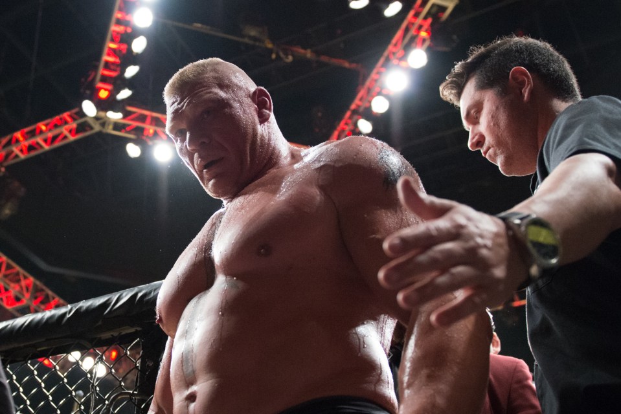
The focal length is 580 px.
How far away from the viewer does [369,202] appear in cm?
132

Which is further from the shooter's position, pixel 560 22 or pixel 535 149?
pixel 560 22

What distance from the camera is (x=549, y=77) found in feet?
4.94

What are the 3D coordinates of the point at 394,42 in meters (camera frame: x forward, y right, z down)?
(6.24, 0.90, -1.77)

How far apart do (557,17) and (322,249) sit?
7.11 meters

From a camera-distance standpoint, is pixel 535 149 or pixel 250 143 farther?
pixel 250 143

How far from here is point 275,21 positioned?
26.6ft

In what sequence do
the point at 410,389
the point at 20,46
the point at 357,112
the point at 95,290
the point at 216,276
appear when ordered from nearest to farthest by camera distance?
the point at 410,389 → the point at 216,276 → the point at 357,112 → the point at 20,46 → the point at 95,290

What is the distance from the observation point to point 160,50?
883 cm

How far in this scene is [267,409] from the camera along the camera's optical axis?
44.3 inches

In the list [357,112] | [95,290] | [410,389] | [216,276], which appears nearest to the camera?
[410,389]

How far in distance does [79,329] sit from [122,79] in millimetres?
5333

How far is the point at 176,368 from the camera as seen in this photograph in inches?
53.7

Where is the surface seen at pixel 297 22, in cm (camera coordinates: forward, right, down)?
(808, -18, -257)

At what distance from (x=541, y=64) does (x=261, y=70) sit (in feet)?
24.2

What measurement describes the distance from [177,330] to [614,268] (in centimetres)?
100

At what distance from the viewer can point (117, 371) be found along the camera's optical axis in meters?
9.14

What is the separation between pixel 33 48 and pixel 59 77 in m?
0.67

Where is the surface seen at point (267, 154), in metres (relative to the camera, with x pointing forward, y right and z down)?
(1.80, -0.13, -0.16)

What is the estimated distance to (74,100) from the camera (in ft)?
31.9

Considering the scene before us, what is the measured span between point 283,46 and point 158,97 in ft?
7.15

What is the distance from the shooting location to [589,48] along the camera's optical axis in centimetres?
735

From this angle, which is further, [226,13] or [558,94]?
[226,13]
